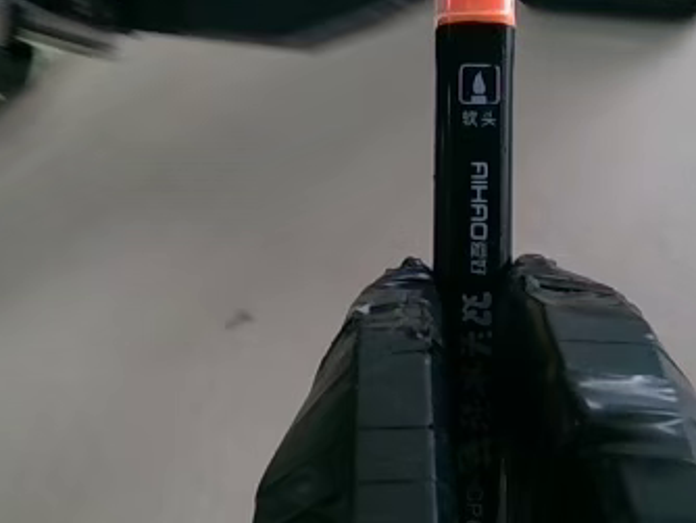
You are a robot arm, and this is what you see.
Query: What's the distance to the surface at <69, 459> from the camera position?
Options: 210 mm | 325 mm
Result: 210 mm
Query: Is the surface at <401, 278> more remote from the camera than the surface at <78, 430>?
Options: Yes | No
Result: No
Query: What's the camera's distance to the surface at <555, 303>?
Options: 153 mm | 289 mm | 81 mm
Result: 81 mm
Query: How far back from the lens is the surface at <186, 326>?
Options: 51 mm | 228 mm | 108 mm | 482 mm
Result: 228 mm
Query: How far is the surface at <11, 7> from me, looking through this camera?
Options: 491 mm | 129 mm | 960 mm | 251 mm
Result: 129 mm
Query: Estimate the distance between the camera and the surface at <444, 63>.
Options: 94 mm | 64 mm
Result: 94 mm
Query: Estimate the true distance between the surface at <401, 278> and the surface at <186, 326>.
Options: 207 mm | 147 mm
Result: 147 mm
